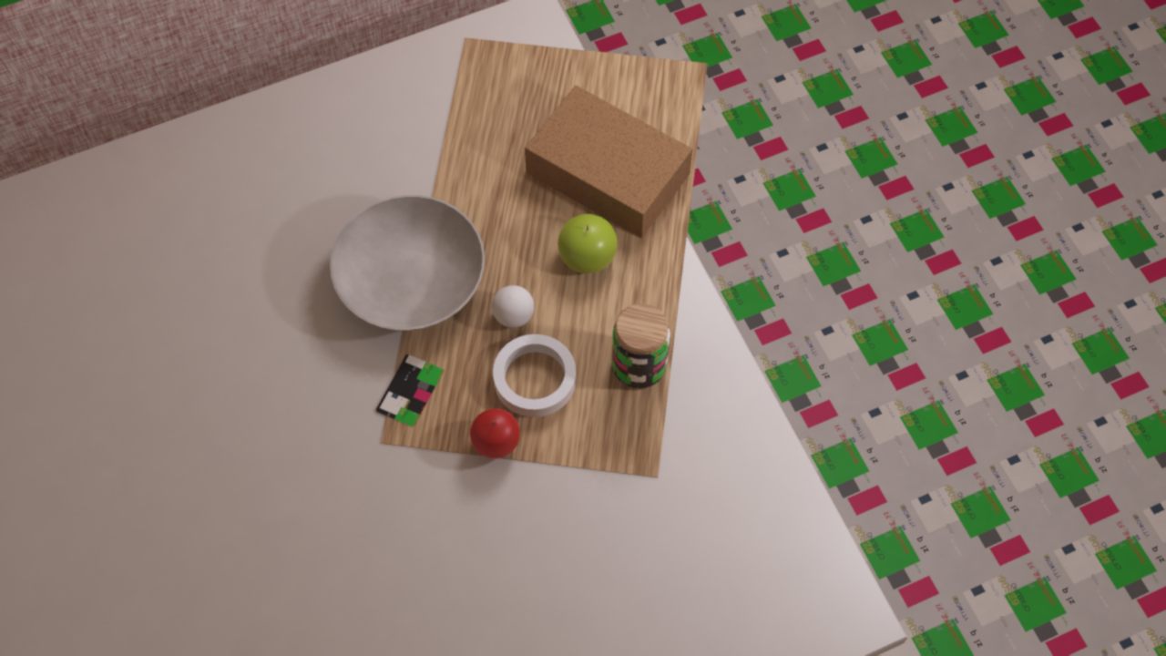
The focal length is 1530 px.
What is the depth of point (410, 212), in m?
1.99
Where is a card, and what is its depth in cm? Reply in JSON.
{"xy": [410, 390], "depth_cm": 190.8}
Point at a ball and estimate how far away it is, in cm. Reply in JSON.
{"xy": [513, 306], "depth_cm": 190.5}
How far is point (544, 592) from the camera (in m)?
1.79
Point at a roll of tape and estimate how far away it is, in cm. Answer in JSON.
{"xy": [527, 347], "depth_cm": 191.7}
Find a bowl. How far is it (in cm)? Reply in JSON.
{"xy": [407, 262], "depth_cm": 198.6}
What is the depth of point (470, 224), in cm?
196.1
